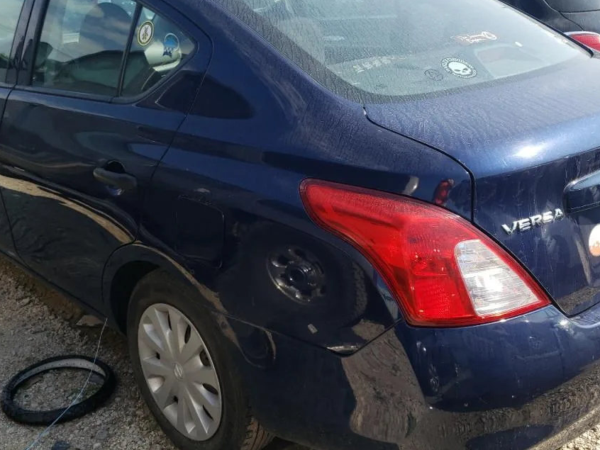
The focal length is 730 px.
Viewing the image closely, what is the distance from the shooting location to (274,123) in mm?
2014

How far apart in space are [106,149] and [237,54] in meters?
0.62

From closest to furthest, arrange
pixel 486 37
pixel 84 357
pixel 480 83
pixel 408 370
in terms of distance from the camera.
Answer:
pixel 408 370, pixel 480 83, pixel 486 37, pixel 84 357

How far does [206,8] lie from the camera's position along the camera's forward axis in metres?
2.30

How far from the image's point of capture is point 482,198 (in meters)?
1.74

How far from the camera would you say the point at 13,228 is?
326 cm

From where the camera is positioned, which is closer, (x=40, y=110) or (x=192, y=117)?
(x=192, y=117)

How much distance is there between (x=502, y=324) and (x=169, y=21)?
56.5 inches

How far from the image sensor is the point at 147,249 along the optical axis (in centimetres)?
237

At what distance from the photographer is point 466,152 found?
177cm

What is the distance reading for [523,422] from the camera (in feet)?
6.06

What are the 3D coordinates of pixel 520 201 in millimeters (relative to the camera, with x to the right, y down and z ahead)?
(539, -57, 1778)

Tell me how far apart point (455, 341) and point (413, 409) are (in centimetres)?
20

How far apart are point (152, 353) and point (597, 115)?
1653 millimetres

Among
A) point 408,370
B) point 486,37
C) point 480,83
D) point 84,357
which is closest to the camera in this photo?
point 408,370

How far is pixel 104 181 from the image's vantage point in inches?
98.5

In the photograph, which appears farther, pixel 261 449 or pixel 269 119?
pixel 261 449

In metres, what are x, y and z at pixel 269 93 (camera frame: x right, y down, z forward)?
(-0.08, -0.37, 2.07)

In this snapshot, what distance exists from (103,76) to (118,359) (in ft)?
4.33

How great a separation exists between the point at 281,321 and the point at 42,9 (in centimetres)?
182

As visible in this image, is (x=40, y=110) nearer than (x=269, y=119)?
No

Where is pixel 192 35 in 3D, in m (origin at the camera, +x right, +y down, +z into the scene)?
(-0.34, -0.60, 2.30)

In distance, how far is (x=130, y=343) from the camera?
271 cm
